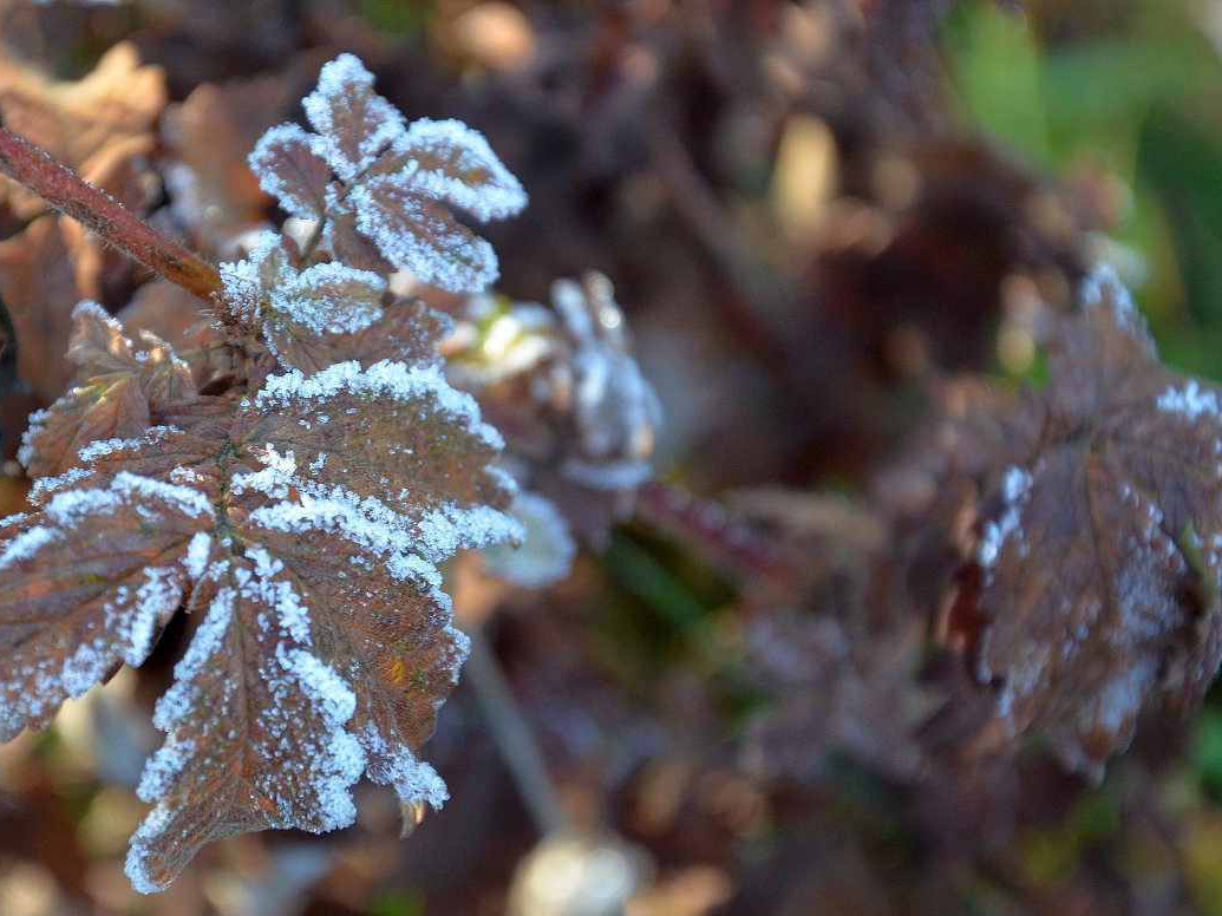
> How far do you reckon the reddish stem near (x=712, y=531) is from the dry curled leaf near (x=387, y=183) (centimeters)?
9
> The twig near (x=515, y=739) — depth (centimeters)?
26
> What is the true 3D distance from the spot at pixel (x=679, y=50) to the twig near (x=515, y=739) (centimeters)?
11
> How far does the camera sit from the reddish stem near (x=712, y=531) (centimeters)?
24
> How far back from the lens is the dry curled leaf near (x=387, y=183) (centimeters)?
17
> Estimate the distance between the camera and the spot at pixel (x=1109, y=462). Report lengths in centimeters.
18
